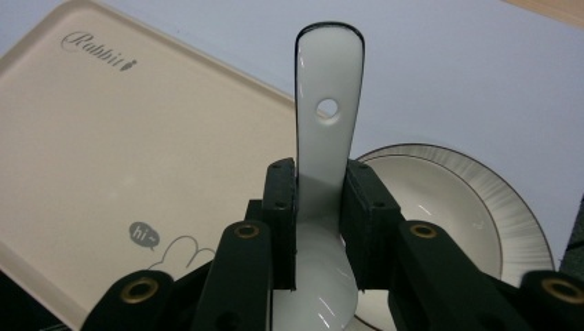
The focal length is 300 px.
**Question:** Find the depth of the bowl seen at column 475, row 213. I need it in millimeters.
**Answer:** Around 196 mm.

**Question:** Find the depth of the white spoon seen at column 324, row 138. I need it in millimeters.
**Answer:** Around 89 mm.

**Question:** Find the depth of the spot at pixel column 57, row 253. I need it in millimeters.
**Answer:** Around 265 mm.

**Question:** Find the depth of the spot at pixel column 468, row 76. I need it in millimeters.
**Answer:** Around 304 mm.

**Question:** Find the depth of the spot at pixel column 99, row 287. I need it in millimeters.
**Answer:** Around 253 mm.

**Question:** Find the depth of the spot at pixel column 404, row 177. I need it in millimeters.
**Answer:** Around 208 mm.

